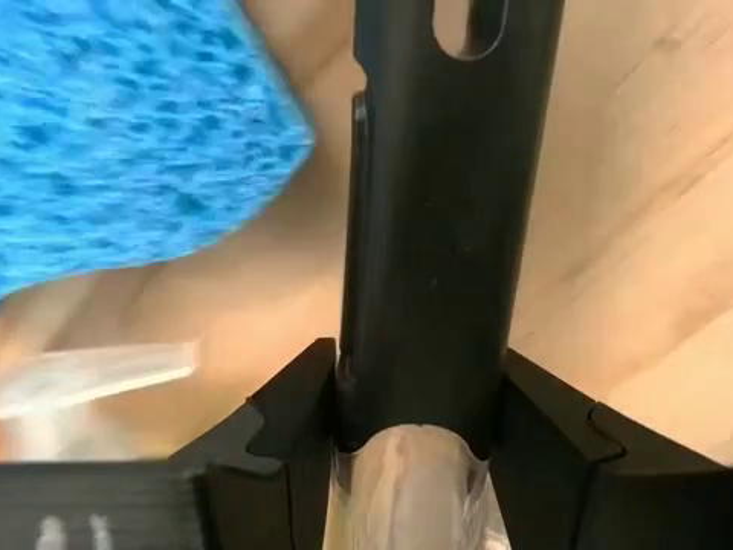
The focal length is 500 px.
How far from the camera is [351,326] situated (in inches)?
3.11

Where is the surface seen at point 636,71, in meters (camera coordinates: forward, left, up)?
(0.106, -0.058, 0.044)

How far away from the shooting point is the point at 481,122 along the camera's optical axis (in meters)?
0.07

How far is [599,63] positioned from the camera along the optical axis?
0.343ft

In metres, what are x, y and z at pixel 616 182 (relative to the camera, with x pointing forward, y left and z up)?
(0.117, -0.059, 0.022)

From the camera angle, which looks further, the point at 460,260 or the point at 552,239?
the point at 552,239

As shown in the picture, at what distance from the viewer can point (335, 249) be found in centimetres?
11.9

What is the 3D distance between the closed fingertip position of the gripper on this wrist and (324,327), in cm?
2.9

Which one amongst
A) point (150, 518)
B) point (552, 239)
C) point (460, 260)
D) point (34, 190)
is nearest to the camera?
point (150, 518)

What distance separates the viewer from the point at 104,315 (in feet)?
0.41

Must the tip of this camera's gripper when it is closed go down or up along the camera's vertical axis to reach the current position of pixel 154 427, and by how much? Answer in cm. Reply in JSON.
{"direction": "down", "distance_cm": 2.3}

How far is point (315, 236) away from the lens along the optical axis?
11.8cm

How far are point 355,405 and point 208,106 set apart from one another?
0.06m

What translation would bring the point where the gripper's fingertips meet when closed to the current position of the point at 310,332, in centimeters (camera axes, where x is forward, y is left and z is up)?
(2.0, 2.5, 0.5)

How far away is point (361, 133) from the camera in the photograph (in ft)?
0.23

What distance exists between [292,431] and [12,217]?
0.246 ft

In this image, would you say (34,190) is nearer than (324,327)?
Yes

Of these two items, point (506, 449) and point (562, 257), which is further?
point (562, 257)

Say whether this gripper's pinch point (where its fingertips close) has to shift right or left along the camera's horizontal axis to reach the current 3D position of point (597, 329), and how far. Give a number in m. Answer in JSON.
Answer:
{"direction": "right", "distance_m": 0.053}

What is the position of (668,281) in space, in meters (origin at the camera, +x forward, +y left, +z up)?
(0.130, -0.080, -0.002)

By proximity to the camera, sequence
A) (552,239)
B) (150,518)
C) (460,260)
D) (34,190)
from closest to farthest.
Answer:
(150,518)
(460,260)
(34,190)
(552,239)

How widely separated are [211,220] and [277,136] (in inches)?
0.86

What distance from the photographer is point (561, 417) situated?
0.07 meters

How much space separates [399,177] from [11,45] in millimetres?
72

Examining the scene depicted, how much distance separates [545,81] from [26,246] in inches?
3.99

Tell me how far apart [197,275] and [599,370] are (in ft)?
0.37

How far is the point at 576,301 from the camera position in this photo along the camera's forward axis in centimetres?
13.0
